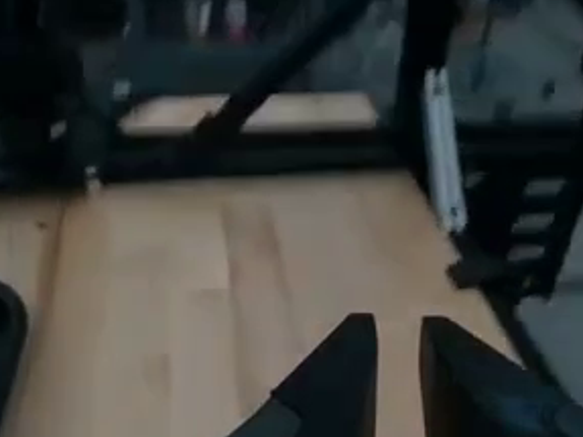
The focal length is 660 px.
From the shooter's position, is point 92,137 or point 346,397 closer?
point 346,397

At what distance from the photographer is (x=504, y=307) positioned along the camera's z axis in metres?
0.49

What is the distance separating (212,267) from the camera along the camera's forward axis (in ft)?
1.73

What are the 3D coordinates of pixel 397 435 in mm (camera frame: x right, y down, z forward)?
(65, 133, 394)

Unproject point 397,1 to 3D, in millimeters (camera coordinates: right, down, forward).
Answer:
(90, -183, 555)

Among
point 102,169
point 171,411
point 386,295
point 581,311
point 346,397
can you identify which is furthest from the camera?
point 581,311

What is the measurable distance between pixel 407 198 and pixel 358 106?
16.0 centimetres

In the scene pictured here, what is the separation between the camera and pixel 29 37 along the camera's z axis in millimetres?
543

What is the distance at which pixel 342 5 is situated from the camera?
554mm

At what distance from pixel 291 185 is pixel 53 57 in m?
0.23

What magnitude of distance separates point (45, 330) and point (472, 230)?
0.42 metres

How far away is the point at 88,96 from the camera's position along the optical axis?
0.63 m

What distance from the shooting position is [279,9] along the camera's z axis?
227.5cm

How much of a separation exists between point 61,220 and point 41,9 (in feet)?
0.56

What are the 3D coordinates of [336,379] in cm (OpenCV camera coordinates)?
(0.6, 1.9, 7.9)

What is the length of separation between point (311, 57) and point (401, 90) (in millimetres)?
95

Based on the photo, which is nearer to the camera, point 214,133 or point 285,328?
point 285,328

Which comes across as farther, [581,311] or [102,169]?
[581,311]

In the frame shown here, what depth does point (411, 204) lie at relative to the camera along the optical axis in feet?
2.01

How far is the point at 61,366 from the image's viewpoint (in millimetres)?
439

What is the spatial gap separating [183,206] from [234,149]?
0.09 meters

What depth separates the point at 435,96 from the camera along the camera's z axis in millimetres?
591

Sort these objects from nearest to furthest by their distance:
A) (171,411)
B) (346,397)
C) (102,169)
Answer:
(346,397) < (171,411) < (102,169)
